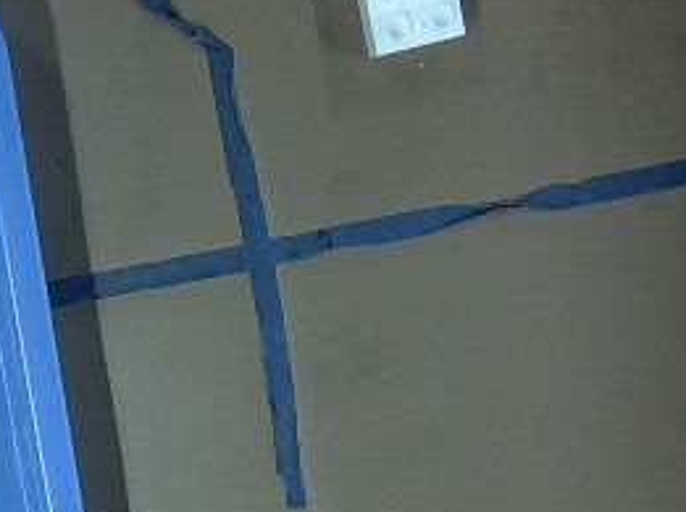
<question>From this vantage point, how far off is the spot at pixel (642, 116)?</question>
<answer>18.9 in</answer>
<question>Tell me how far into the scene the spot at pixel (166, 308) sits, measured from the camera.</question>
<answer>18.2 in</answer>
<question>what is distance between the spot at pixel (403, 158) and the spot at pixel (303, 45)</question>
<answer>2.2 in</answer>
<question>How far back from the lens is the spot at pixel (224, 494)?</question>
<answer>18.7 in</answer>
<question>Let me know the depth of the spot at pixel (303, 45).</question>
<answer>18.1 in</answer>
<question>Camera distance of the spot at pixel (348, 224)?</question>
<answer>18.5 in</answer>
